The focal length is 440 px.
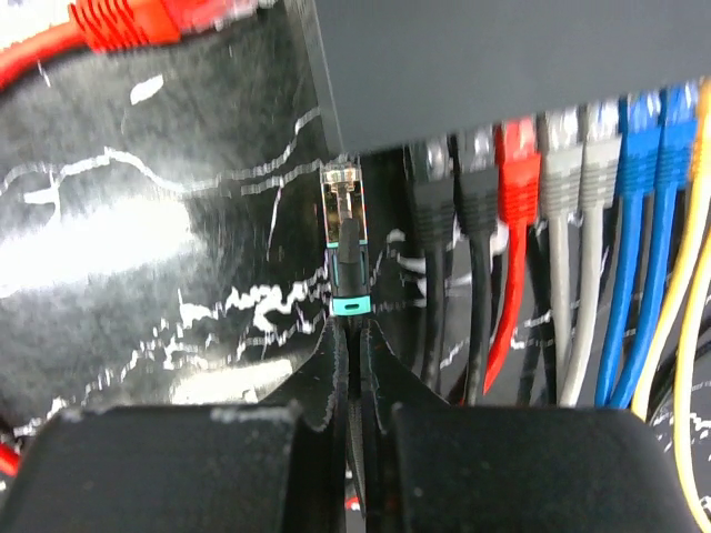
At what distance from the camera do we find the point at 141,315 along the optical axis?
13.7cm

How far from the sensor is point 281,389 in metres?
0.088

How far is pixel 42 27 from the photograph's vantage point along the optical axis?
0.109 meters

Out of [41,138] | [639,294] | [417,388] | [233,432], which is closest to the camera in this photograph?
[233,432]

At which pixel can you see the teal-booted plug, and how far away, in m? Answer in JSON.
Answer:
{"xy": [343, 211], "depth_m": 0.121}

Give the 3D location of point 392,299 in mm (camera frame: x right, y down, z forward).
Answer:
(12, 10, 155)

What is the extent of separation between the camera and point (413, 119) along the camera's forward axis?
4.44 inches

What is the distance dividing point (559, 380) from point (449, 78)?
0.126 metres

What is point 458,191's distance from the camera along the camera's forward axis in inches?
5.22

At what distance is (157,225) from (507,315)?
0.121 m

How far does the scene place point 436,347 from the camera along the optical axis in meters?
0.157

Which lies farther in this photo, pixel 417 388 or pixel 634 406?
pixel 634 406

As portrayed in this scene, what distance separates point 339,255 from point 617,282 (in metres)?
0.110

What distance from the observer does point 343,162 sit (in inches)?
4.79

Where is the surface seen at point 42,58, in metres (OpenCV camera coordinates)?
(-0.082, -0.055, 0.111)

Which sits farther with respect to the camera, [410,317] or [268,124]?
[410,317]

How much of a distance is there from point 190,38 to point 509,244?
0.116 meters

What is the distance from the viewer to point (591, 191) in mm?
141
